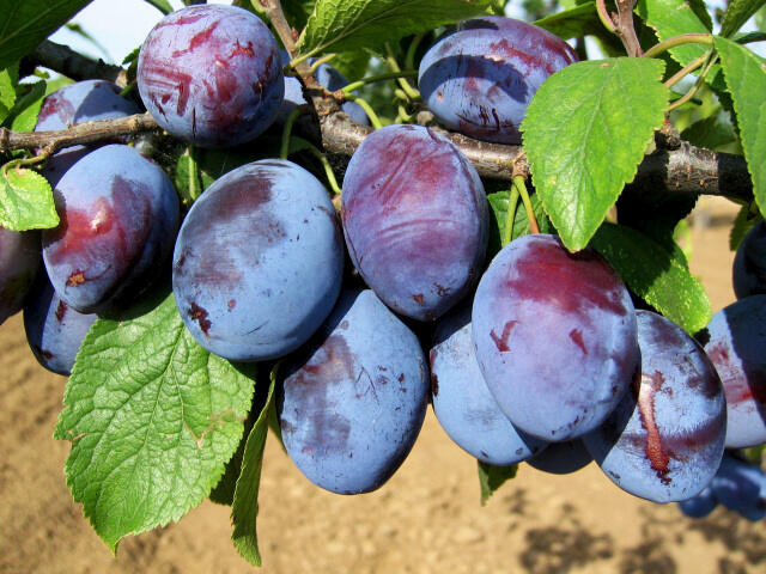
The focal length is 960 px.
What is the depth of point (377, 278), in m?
0.214
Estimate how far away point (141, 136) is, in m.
0.242
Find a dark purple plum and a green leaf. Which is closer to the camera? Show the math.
Dark purple plum: pixel (553, 337), depth ≈ 19.9 cm
Green leaf: pixel (149, 420), depth ≈ 23.2 cm
Compare the depths: 19.9 < 23.2
Closer to the camera: dark purple plum
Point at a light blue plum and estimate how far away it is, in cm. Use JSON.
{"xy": [353, 397], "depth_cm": 22.2}
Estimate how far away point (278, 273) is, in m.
0.211
